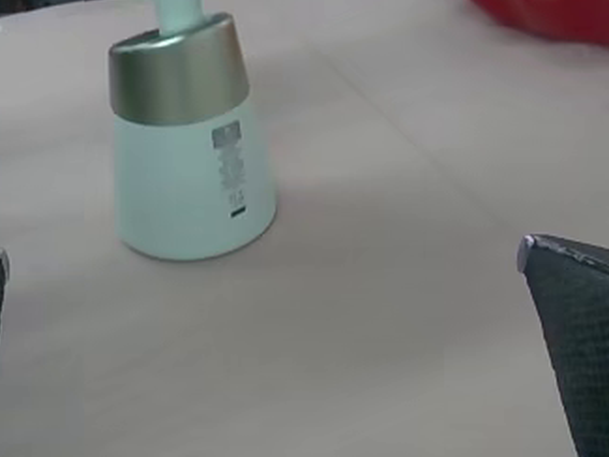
The spot at 223,255 is how far from the camera? Tell me briefly. The depth is 33.9 centimeters.
Less than 91 centimeters between the lens and the spot at 285,193? Write 1 for yes and 0 for no. 1
Give me the range from the camera to the spot at 257,206. Tell me briefly. It's 34.2 centimeters away.
farther from camera: the spot at 141,244 than the spot at 396,113? Write 1 for yes and 0 for no. 0
Quick one: the spot at 445,10 nearer the lens than the spot at 244,401? Write 1 for yes and 0 for no. 0
Give me the direct distance from the spot at 396,113 to the spot at 223,255. Tell me briefly. Somewhere around 16.2 centimeters.
